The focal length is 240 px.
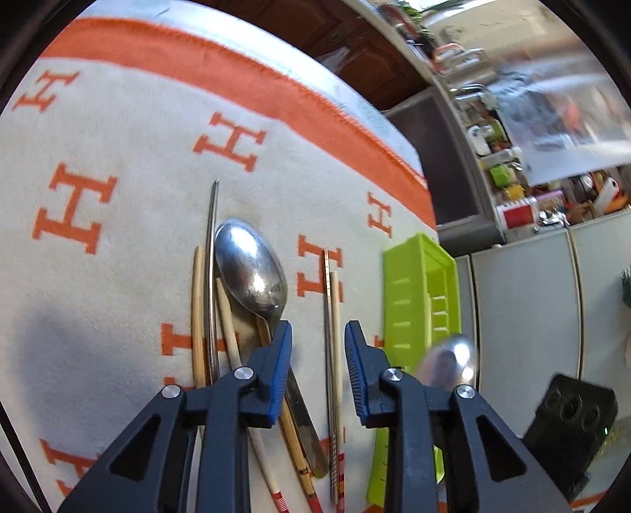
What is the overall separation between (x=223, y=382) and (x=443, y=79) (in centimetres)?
121.5

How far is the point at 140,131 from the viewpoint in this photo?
102mm

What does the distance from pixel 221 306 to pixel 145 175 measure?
0.284 ft

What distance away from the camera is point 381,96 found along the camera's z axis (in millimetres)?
788

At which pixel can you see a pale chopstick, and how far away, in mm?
[336, 322], 176 mm

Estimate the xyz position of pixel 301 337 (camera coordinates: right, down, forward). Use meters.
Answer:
(-0.008, 0.046, 0.156)

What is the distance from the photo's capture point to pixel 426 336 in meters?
0.18

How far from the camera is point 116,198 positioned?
0.09 meters

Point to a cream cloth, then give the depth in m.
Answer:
(118,276), 0.090 m

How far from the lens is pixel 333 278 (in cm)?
18.4

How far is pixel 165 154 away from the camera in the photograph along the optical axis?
4.46 inches

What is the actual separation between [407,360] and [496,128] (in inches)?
39.92

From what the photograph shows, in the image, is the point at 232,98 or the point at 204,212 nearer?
the point at 204,212

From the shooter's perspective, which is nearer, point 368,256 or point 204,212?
point 204,212

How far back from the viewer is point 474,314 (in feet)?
1.83

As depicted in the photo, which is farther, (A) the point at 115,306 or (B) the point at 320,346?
(B) the point at 320,346

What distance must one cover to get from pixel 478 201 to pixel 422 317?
578 mm

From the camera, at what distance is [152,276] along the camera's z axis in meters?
0.10

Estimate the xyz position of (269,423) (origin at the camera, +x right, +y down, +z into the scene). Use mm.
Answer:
(-15, 50, 65)
